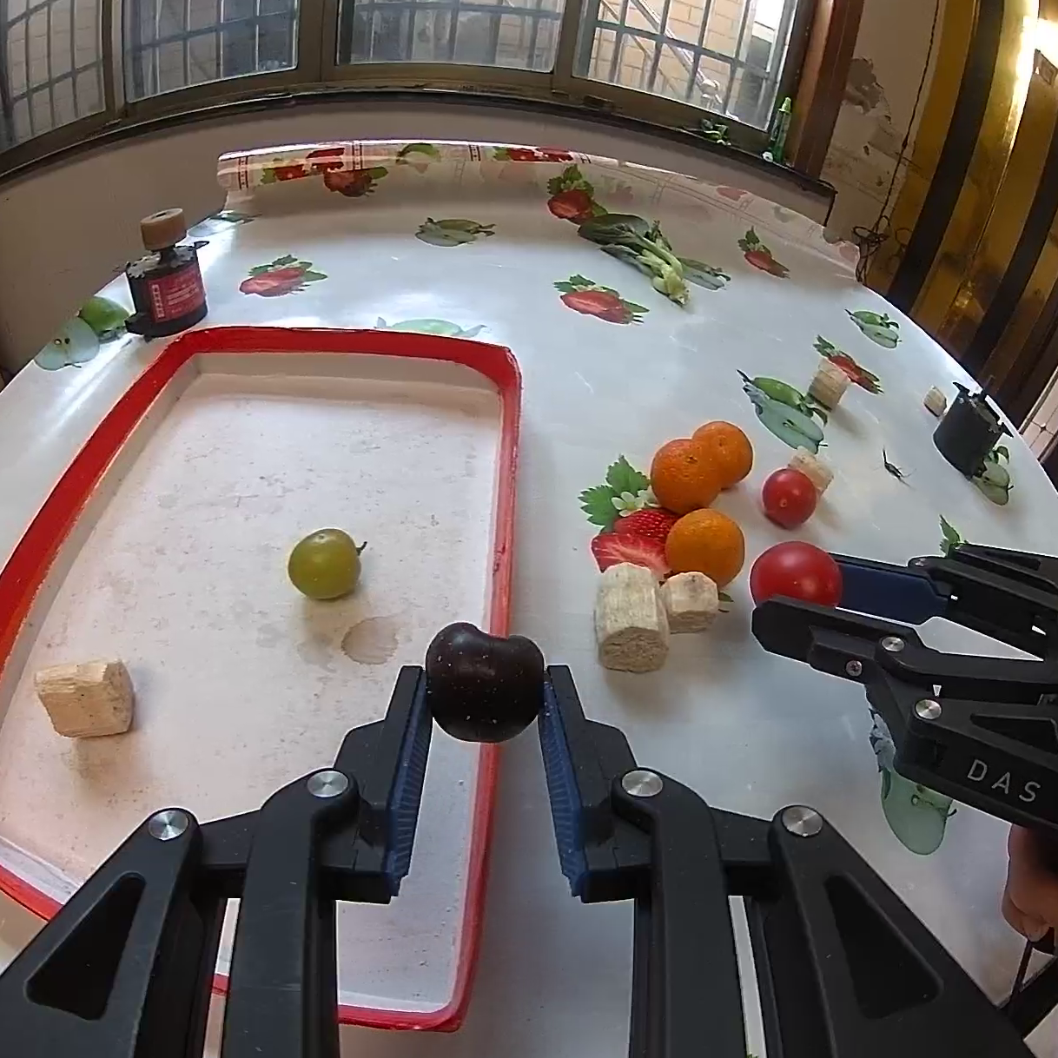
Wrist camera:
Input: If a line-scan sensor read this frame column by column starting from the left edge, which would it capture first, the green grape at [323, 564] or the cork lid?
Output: the cork lid
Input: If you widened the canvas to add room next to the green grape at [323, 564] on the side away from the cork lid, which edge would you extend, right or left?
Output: right
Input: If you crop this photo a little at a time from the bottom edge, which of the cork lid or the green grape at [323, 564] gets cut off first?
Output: the green grape
